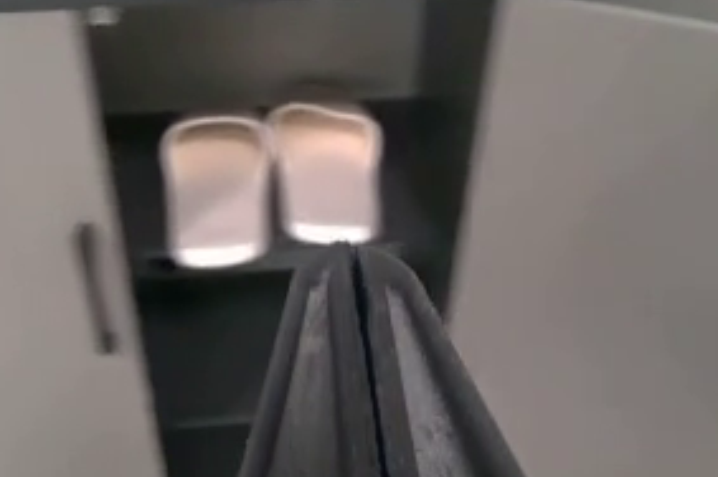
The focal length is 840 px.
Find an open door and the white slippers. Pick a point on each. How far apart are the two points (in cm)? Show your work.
Open door: pixel (696, 298), depth ≈ 39.3 cm
White slippers: pixel (328, 176), depth ≈ 49.3 cm
Difference across the image ≈ 18.4 cm
Depth difference = 49.3 − 39.3 = 10.0 cm
Distance = √(difference across the image² + depth difference²) = √(18.4² + 10.0²) = 20.9 cm
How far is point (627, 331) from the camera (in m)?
0.422
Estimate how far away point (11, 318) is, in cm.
43.8
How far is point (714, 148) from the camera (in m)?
0.346
